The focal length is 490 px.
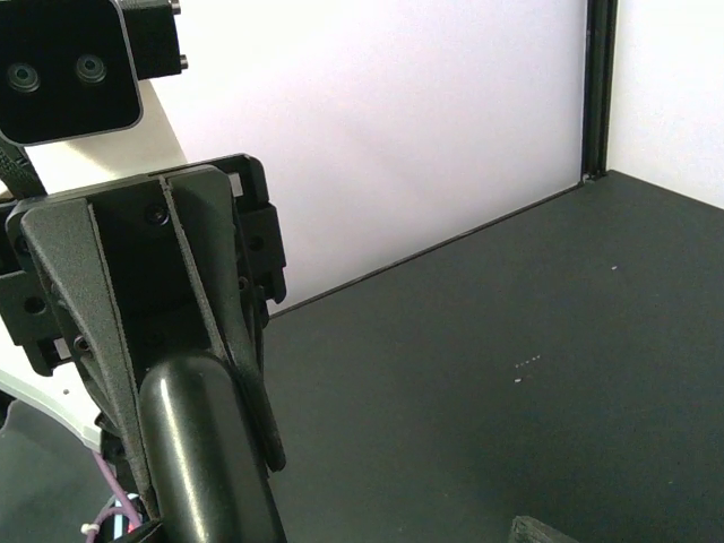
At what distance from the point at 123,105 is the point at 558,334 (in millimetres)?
528

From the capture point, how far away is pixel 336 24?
62.6 centimetres

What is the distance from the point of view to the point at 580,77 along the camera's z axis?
81.1cm

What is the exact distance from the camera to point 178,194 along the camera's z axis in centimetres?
15.4

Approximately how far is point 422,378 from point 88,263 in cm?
45.9

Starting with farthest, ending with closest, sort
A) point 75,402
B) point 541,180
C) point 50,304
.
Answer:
point 541,180, point 75,402, point 50,304

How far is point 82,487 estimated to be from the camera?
514 millimetres

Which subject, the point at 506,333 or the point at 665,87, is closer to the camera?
the point at 506,333

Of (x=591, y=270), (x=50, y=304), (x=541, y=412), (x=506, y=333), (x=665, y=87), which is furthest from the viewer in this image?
(x=665, y=87)

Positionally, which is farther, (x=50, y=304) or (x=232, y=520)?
(x=50, y=304)

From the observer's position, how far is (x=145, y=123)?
0.559ft

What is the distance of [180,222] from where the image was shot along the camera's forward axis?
149 millimetres

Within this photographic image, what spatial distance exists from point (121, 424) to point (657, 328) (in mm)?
571

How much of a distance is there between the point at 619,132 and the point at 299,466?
0.723 meters

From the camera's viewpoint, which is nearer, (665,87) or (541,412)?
(541,412)

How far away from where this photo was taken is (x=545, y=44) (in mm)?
759

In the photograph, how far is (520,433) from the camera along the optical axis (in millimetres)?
473

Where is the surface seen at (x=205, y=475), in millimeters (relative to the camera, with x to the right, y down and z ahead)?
(-33, 44, 102)

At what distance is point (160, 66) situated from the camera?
5.99 inches

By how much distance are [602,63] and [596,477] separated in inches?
25.02

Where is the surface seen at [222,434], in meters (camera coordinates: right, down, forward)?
(-0.032, 0.037, 0.109)

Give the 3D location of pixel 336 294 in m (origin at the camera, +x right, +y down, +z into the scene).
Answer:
(-0.038, 0.034, 0.714)

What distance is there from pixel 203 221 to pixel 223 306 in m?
0.030
